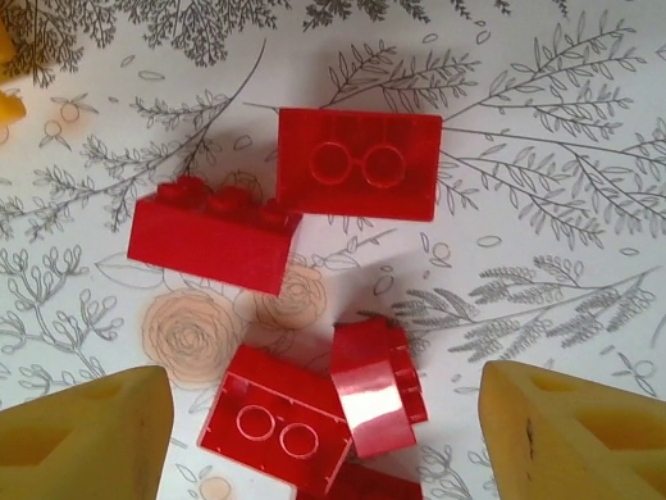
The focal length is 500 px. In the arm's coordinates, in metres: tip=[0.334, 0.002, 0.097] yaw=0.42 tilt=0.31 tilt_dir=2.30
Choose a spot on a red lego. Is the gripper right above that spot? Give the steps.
Red lego: at (349, 163)
Spot straight below the gripper: (346, 262)
Offset right in the picture ≈ 0.002 m
Offset up in the picture ≈ 0.036 m
Picture right, in the arm's axes = (cos(yaw), sin(yaw)) = (cos(0.42), sin(0.42)) = (0.913, 0.408)
Picture up, in the arm's axes = (-sin(yaw), cos(yaw)) = (-0.408, 0.913)
Move = offset right · picture right + offset up · picture up = 0.002 · (0.913, 0.408) + 0.036 · (-0.408, 0.913) = (-0.013, 0.034) m
Target = tip + move = (0.334, 0.002) + (-0.013, 0.034) = (0.321, 0.036) m
Distance to move = √((-0.013)² + 0.034²) = 0.036 m
Lined up (within 0.02 m)? 0.036 ≥ 0.02, so no
